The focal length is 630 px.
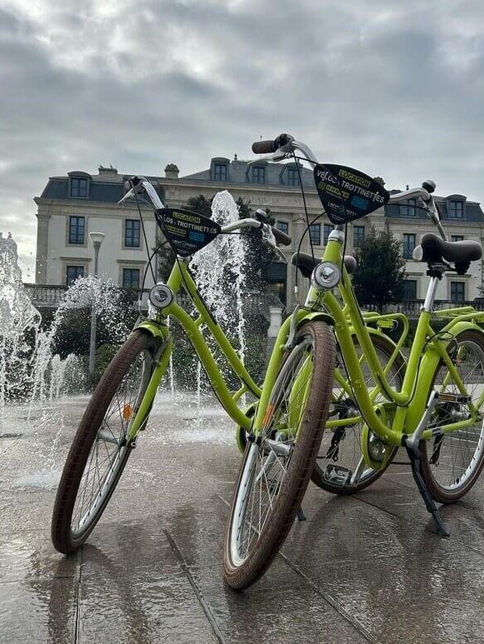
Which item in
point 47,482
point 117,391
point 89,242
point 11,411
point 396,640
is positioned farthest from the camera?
point 89,242

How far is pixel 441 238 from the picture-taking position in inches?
138

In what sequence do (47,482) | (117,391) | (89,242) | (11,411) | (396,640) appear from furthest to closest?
1. (89,242)
2. (11,411)
3. (47,482)
4. (117,391)
5. (396,640)

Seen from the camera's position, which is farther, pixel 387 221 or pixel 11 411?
pixel 387 221

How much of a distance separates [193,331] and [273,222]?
175cm

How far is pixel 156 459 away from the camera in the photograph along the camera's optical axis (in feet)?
17.0

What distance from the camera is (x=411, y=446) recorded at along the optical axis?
3.06m

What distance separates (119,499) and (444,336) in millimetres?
2100

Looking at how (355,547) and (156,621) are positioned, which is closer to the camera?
(156,621)

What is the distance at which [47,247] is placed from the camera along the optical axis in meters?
52.7

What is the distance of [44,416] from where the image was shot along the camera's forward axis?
9.37 m

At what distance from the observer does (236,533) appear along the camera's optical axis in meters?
2.41

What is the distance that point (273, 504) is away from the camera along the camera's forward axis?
2.13m

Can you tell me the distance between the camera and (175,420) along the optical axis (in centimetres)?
850

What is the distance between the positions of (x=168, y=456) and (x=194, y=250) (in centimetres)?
285

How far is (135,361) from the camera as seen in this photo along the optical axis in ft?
9.04

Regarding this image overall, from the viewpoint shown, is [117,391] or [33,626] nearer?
[33,626]

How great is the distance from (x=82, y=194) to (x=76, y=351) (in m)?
31.3

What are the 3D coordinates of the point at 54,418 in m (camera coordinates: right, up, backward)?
(-2.70, -1.39, -9.10)

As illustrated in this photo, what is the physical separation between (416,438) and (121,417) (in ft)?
4.72

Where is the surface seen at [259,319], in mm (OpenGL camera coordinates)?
(886, 125, -31703)

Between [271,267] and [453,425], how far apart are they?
4764cm

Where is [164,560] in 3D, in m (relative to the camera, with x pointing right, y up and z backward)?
(-0.32, -1.00, -2.62)
